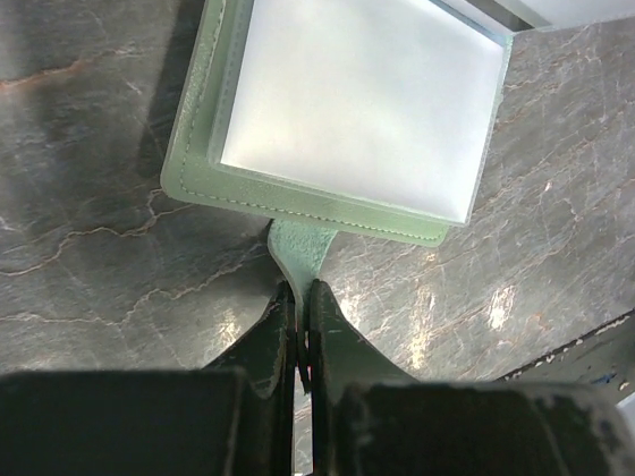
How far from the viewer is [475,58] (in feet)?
0.439

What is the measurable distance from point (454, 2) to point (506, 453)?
125 mm

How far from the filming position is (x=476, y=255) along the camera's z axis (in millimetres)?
202

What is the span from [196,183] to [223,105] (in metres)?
0.021

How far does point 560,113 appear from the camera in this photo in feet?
0.625

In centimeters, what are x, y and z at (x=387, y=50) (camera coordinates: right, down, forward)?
(1.8, -5.0, 11.7)

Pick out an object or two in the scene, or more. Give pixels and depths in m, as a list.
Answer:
- card holder [196,133]: 0.104 m

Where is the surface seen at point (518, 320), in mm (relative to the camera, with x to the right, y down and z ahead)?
(112, 46, 249)

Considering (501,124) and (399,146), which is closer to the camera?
(399,146)

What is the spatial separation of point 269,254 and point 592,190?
0.184m

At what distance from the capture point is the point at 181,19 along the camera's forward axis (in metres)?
0.102

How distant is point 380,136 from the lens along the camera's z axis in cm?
12.2

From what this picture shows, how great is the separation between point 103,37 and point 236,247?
0.215 feet

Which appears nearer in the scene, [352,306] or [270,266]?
[270,266]

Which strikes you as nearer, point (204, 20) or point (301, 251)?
point (204, 20)

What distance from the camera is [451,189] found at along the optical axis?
0.141 m

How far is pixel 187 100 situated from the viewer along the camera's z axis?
4.02 inches

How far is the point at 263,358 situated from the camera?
84 millimetres
